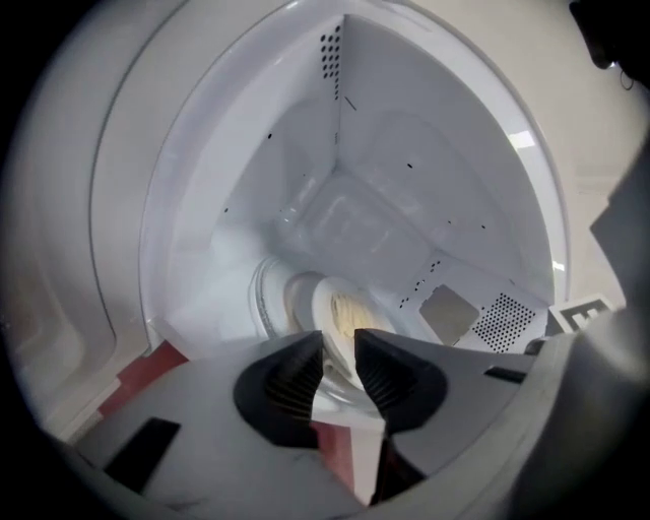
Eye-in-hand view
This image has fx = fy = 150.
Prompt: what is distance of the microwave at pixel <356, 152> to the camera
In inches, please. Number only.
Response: 6.9

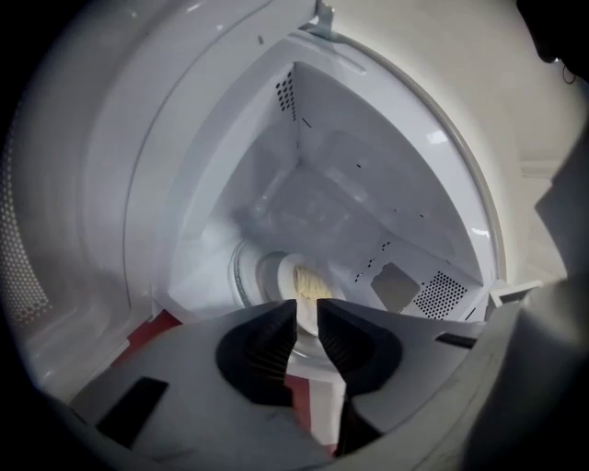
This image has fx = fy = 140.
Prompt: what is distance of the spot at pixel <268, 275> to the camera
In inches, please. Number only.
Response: 6.7

